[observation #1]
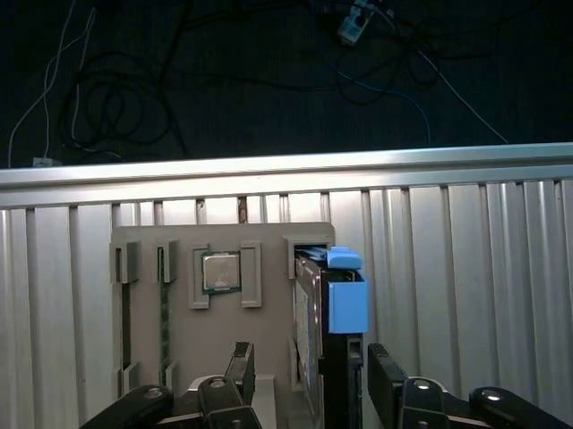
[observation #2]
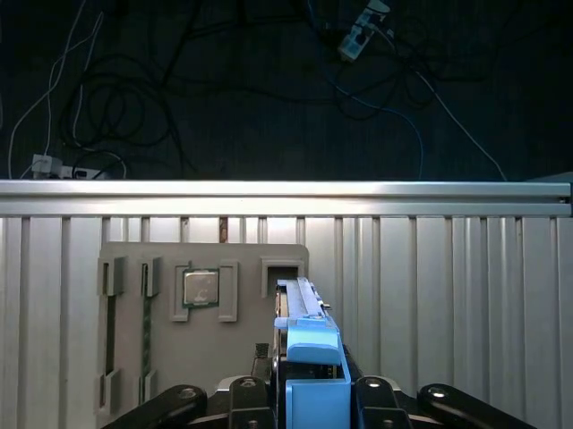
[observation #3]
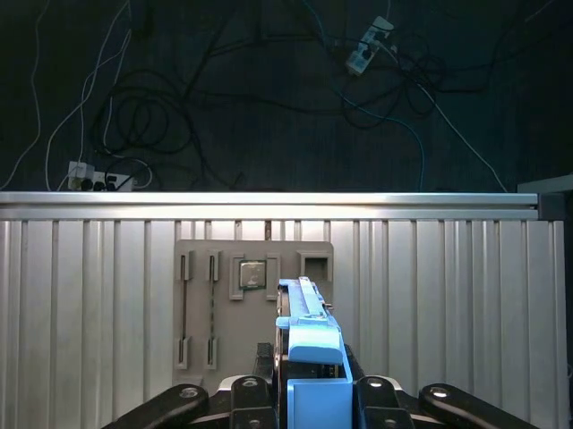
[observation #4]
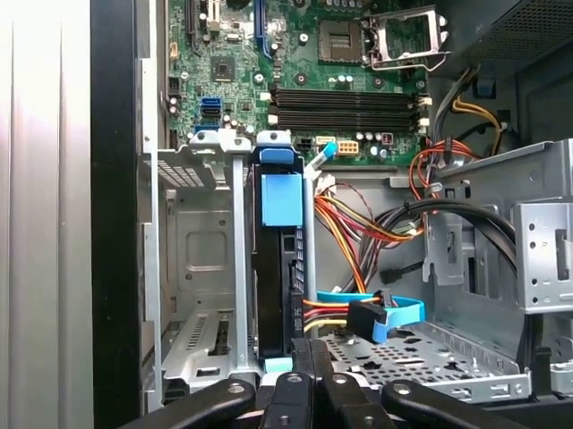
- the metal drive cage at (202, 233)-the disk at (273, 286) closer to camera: the disk
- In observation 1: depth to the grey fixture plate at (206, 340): 32.3 centimeters
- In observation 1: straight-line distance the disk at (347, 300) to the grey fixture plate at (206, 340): 19.1 centimeters
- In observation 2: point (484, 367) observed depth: 37.0 centimeters
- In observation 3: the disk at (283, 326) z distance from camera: 14.3 centimeters
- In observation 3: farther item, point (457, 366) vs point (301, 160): point (301, 160)
